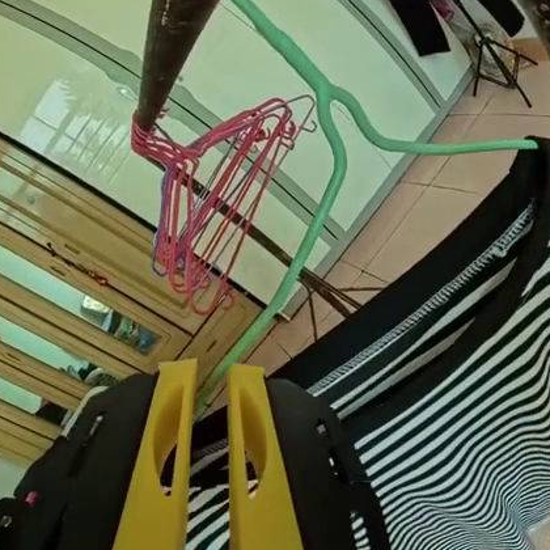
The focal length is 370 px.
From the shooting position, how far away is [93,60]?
123.3 cm

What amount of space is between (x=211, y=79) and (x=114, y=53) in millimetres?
402

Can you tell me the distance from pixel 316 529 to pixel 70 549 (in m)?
0.049

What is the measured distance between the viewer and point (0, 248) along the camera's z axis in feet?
4.306

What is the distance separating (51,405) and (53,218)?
95.5 centimetres

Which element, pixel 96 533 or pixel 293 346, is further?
pixel 293 346

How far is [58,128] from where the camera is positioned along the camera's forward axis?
126.7 centimetres

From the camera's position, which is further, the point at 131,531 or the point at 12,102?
the point at 12,102

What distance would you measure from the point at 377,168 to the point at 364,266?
1.842 feet

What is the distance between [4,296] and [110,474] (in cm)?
174.3

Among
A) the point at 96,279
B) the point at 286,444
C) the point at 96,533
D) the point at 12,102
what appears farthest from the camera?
the point at 96,279

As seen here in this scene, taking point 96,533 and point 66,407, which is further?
point 66,407

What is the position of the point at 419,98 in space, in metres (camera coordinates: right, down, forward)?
(0.817, -1.005, 1.933)

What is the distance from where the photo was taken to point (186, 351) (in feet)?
5.634

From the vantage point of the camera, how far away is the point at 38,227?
4.477 feet

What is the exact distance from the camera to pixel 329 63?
1.688m

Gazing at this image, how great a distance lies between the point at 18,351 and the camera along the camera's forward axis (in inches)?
57.12

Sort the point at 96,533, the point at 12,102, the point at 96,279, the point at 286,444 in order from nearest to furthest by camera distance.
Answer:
the point at 96,533 → the point at 286,444 → the point at 12,102 → the point at 96,279

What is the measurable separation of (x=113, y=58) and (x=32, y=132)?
0.429 meters

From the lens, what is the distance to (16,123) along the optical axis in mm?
1183

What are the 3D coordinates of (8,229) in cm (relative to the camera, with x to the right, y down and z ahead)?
(-109.9, -25.6, 130.7)

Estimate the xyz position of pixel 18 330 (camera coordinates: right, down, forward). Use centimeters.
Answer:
(-118.8, 20.3, 143.1)

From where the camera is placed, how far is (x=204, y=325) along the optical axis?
172.8cm
